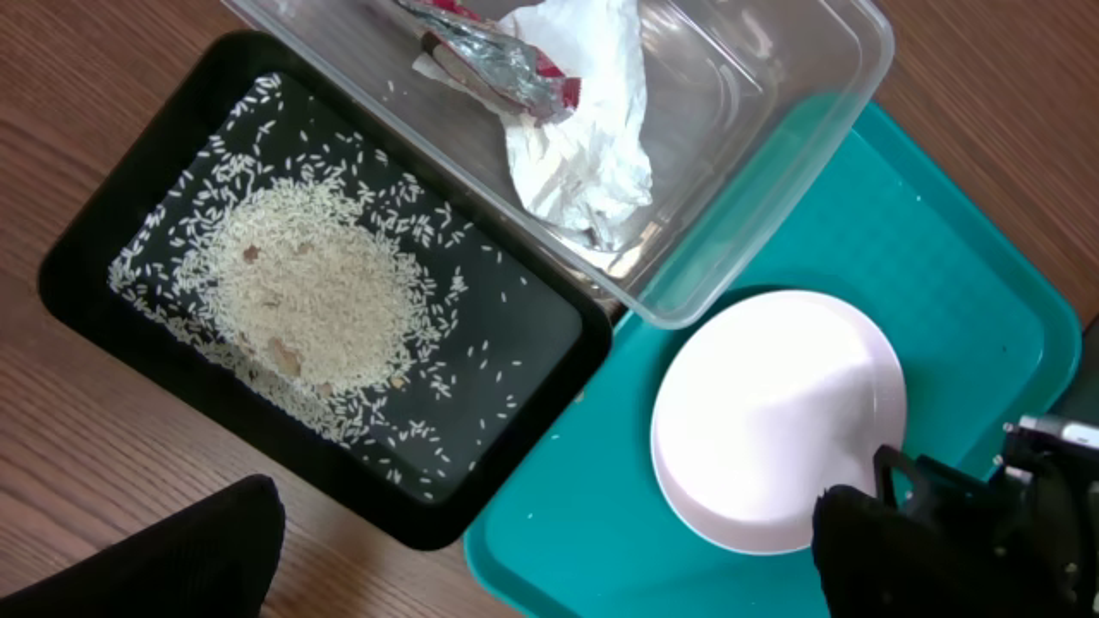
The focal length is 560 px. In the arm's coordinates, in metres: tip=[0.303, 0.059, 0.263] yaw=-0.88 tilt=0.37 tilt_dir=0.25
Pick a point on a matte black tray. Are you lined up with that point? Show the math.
Matte black tray: at (524, 327)
Spot straight below the gripper: (482, 310)
Offset right in the picture ≈ 0.027 m
Offset up in the picture ≈ -0.011 m
Picture right, in the arm's axes = (cos(yaw), sin(yaw)) = (cos(-0.88), sin(-0.88)) = (0.637, -0.771)
Picture up, in the arm's axes = (-sin(yaw), cos(yaw)) = (0.771, 0.637)
Move = offset right * picture right + offset up * picture up = 0.027 * (0.637, -0.771) + (-0.011) * (0.771, 0.637) = (0.009, -0.028) m
New position = tip + move = (0.303, 0.059) + (0.009, -0.028) = (0.312, 0.031) m
Length of the move = sqrt(0.009^2 + (-0.028)^2) = 0.029 m
Lined up (within 0.02 m)? 0.029 >= 0.02, so no
